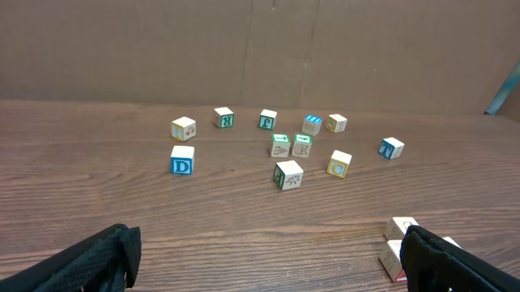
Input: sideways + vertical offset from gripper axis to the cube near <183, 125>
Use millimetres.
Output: To center the cube near <183, 125> on the tool axis, the gripper moves 131 millimetres left and 92 millimetres down.
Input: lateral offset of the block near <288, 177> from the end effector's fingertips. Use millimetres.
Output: For the fingers to line up with the block near <288, 177>, the hand should shift 39 millimetres right.
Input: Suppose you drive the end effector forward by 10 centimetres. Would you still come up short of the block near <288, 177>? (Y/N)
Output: Y
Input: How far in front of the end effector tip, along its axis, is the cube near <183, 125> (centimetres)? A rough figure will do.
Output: Along the gripper's pointing direction, the cube near <183, 125> lies ahead of the fingertips by 35 centimetres.
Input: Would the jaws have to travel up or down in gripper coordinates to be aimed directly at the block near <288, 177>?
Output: In the gripper's frame, the vertical direction toward the block near <288, 177> is down.
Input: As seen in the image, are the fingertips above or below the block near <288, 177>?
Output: In the image, the fingertips are below the block near <288, 177>.
